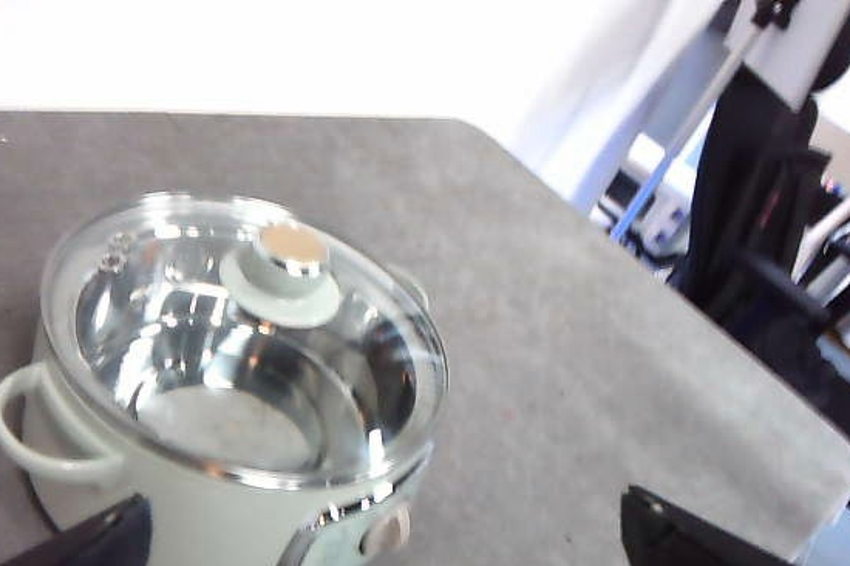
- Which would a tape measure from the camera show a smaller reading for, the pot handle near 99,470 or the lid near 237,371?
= the pot handle
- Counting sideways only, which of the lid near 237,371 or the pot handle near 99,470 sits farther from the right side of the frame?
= the pot handle
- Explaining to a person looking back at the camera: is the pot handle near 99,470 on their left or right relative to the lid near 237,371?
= right
